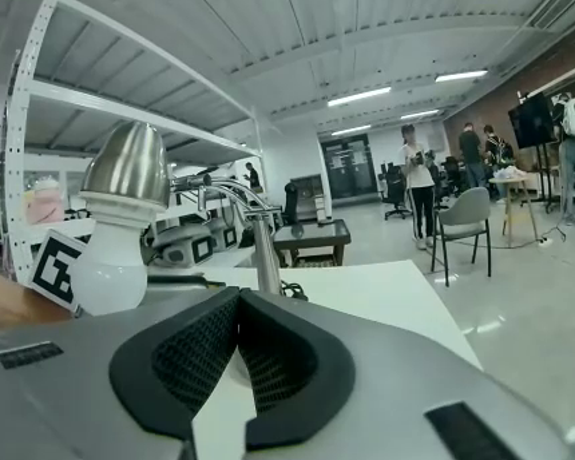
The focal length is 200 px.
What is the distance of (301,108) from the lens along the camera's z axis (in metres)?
4.04

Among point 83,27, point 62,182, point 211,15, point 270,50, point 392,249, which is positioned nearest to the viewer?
point 83,27

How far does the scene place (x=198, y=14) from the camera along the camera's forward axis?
109.8cm

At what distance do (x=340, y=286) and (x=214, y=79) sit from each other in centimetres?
304.5

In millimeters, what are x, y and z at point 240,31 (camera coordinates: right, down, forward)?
(-419, -2183, 1513)

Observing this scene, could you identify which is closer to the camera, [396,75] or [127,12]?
[127,12]

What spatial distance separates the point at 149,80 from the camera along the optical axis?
0.81 meters

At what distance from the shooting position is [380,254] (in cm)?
275.1

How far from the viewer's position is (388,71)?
303.8 centimetres

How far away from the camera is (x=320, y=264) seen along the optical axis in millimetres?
1847

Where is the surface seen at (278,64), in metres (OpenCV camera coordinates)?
(-0.015, -2.194, 2.152)

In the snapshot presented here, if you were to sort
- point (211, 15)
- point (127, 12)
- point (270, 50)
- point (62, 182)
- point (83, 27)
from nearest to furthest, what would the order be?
point (83, 27) → point (127, 12) → point (211, 15) → point (270, 50) → point (62, 182)

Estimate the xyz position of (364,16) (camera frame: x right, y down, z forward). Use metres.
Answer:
(1.105, -2.414, 1.578)

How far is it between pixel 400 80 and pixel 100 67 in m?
5.13

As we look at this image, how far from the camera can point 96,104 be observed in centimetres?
39.5

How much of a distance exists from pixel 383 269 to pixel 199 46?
8.882ft

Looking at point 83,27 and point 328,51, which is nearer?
point 83,27

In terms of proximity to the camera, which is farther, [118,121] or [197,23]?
[197,23]

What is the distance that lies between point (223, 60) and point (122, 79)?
187.1 centimetres

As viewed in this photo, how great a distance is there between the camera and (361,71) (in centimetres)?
294.8

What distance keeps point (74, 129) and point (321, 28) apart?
2.77 meters

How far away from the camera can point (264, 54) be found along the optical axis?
6.675 feet

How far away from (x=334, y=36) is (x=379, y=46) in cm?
86.5
